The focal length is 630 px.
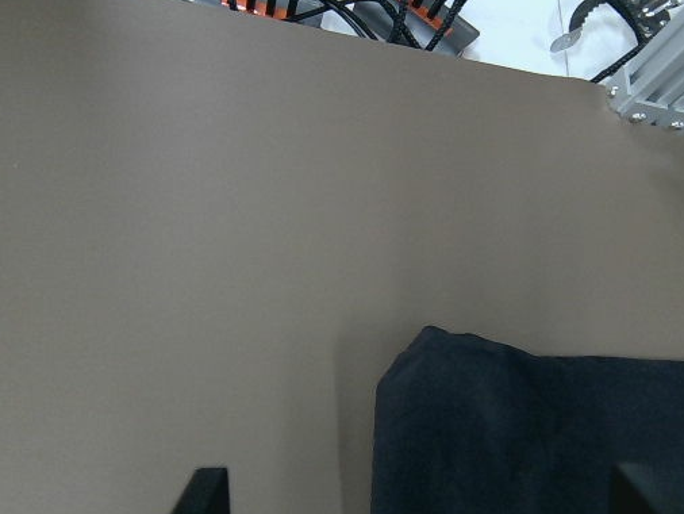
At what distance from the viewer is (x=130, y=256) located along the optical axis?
0.35 meters

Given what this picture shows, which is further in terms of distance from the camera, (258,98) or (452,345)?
(258,98)

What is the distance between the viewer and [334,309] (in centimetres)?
36.1

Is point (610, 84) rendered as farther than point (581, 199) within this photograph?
Yes

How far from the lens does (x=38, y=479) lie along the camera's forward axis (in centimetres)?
29.0

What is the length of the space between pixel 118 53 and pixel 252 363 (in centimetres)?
21.8

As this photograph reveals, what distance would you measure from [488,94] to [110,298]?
0.30 meters

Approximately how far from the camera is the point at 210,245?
1.183 feet

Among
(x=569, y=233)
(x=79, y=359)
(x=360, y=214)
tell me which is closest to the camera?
(x=79, y=359)

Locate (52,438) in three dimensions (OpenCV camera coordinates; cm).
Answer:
(-13.5, 8.5, 29.9)

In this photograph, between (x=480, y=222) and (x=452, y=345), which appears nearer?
(x=452, y=345)

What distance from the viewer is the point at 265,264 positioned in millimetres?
363

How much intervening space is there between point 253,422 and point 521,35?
471 mm

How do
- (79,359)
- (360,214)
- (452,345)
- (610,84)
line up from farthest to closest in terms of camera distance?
(610,84) > (360,214) > (452,345) > (79,359)

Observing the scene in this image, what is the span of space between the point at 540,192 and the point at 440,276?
10.7 cm

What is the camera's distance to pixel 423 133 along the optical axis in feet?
1.42

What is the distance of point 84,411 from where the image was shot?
1.008 feet

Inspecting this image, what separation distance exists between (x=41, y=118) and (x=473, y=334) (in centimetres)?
28.3

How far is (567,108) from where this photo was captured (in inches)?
18.63

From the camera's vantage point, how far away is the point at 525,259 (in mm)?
406

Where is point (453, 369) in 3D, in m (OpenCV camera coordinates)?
(0.062, 0.063, 0.350)

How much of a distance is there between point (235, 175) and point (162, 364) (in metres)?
0.12

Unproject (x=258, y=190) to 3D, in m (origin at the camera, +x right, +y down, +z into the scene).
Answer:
(-0.050, -0.041, 0.383)
